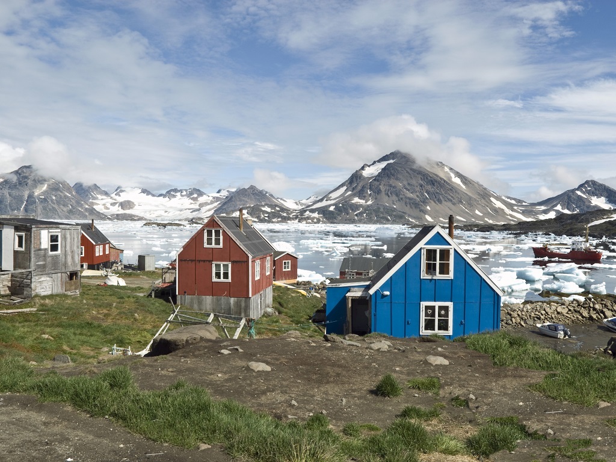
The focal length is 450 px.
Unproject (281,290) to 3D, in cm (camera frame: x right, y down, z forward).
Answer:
(-293, 648, 4956)

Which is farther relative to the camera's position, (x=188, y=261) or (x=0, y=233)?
(x=188, y=261)

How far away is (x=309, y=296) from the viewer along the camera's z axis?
48312mm

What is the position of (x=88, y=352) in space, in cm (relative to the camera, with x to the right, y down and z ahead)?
(-1029, 569, 2127)

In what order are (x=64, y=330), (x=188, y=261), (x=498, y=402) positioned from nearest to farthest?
(x=498, y=402)
(x=64, y=330)
(x=188, y=261)

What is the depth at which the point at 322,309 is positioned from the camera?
128 feet

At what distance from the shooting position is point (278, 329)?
32.0m

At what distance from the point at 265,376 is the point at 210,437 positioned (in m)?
4.72

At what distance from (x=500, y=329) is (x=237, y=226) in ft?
71.2

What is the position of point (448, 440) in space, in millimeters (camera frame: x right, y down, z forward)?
(2811, 4196, 9070)

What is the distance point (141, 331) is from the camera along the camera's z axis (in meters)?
26.6

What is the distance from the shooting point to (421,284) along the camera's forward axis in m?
24.6

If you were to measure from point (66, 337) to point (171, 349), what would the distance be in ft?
30.1

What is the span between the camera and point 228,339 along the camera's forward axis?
700 inches

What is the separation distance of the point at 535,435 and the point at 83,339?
2089 cm

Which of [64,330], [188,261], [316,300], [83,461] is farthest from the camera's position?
[316,300]

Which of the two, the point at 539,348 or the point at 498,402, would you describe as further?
the point at 539,348

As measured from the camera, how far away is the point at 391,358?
1602 cm

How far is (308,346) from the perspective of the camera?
17016 millimetres

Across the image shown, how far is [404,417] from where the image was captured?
416 inches

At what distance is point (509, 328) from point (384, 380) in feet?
97.8

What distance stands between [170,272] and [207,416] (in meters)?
35.8

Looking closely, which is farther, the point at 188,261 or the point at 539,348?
the point at 188,261
